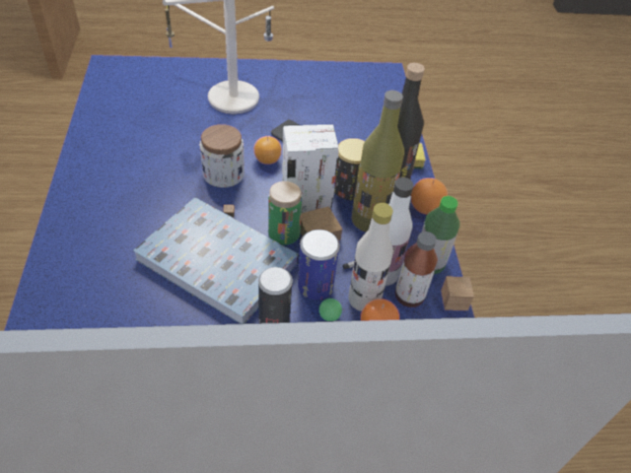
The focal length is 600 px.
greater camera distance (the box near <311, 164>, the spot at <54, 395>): The box near <311, 164>.
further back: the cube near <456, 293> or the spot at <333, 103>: The spot at <333, 103>.
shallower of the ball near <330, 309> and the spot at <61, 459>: The spot at <61, 459>.
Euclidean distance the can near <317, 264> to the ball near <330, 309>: 8.5 cm.
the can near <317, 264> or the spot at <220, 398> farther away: The can near <317, 264>.
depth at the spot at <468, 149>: 259.7 cm.
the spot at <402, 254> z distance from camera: 105.3 cm.
